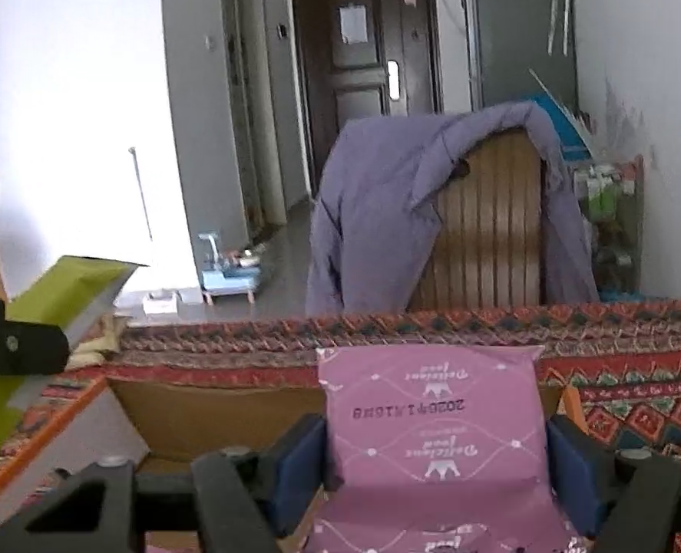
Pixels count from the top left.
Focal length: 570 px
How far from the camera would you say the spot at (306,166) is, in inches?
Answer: 188.8
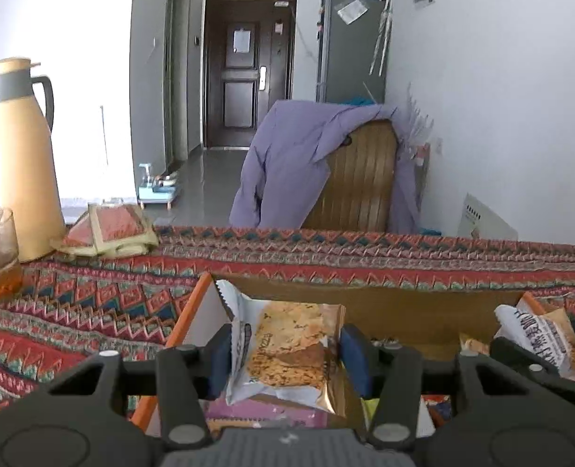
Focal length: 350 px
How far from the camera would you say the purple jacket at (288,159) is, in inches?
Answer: 42.1
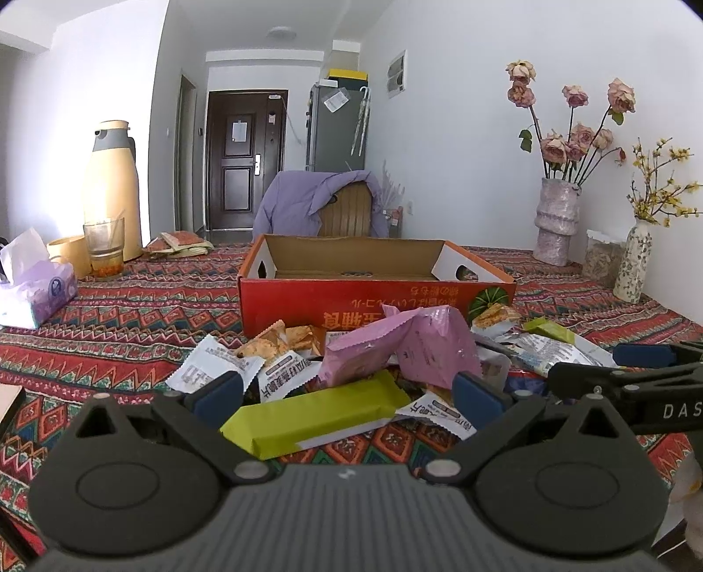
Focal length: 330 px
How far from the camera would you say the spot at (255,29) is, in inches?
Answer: 112.5
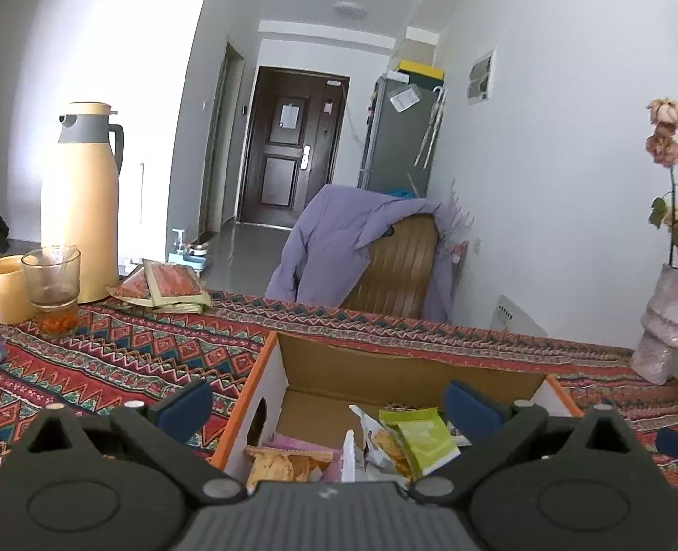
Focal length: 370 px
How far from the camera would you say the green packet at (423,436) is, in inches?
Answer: 11.4
